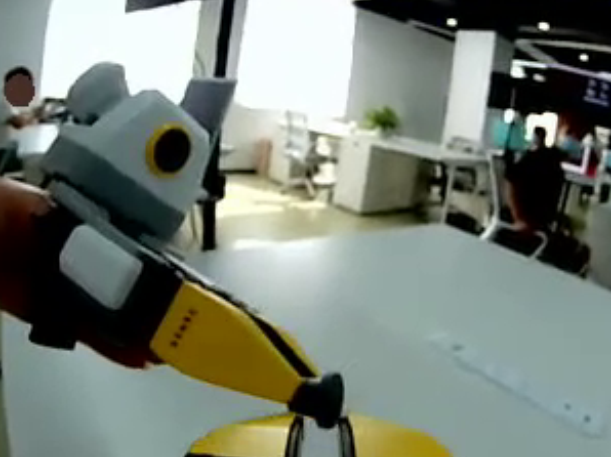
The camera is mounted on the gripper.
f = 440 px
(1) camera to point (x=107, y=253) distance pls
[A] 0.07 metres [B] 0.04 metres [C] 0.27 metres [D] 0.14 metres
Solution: D
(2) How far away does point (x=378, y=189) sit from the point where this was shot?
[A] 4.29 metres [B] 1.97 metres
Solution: A
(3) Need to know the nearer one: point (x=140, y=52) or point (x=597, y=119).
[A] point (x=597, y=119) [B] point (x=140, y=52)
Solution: A
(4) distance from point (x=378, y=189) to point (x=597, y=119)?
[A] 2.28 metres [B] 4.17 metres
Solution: A
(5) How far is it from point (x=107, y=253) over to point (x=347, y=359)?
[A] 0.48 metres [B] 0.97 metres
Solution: A
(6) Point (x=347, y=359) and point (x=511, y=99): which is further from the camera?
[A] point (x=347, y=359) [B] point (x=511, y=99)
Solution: B
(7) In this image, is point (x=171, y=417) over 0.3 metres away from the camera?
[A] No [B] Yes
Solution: B
